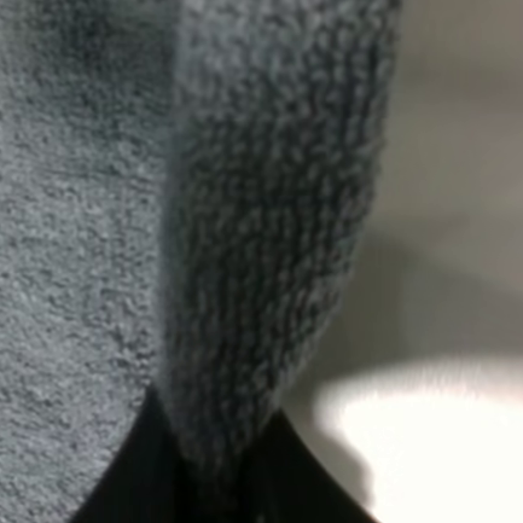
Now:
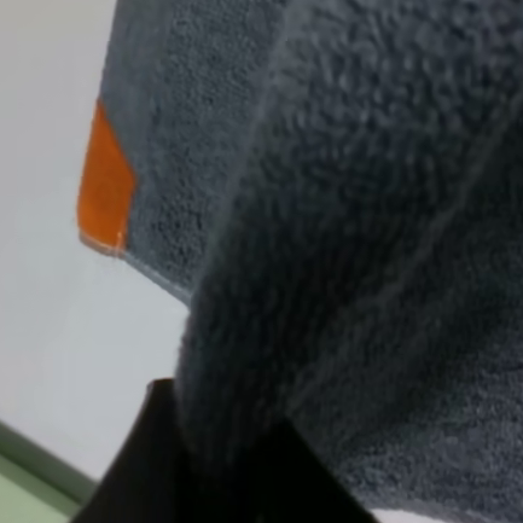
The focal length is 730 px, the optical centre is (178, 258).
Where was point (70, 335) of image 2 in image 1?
out of view
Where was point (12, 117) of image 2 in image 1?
out of view
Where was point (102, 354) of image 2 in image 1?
out of view
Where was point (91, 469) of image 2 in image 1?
out of view
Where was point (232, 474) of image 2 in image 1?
on the gripper
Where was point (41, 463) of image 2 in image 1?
out of view
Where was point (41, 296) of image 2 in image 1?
out of view
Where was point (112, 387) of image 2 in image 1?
out of view
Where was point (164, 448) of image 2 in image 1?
on the gripper
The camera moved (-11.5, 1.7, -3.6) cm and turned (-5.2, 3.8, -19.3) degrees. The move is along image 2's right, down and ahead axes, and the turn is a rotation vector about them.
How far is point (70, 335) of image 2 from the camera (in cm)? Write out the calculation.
In image 1: out of view, so can't triangulate
Depth by eye ≈ 27.3 cm
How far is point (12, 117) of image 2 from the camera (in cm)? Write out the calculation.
In image 1: out of view, so can't triangulate
Depth by eye ≈ 25.1 cm
